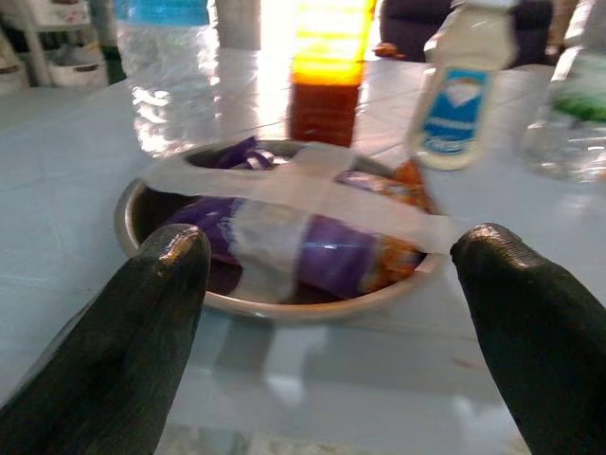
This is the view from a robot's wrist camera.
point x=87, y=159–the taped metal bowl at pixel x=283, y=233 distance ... 20.6 centimeters.
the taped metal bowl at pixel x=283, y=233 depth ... 15.5 centimeters.
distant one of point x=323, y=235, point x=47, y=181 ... Point x=47, y=181.
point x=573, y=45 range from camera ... 29.1 centimeters.
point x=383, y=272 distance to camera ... 15.2 centimeters.
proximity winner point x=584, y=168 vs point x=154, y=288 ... Point x=154, y=288.
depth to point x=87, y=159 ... 28.4 centimeters.
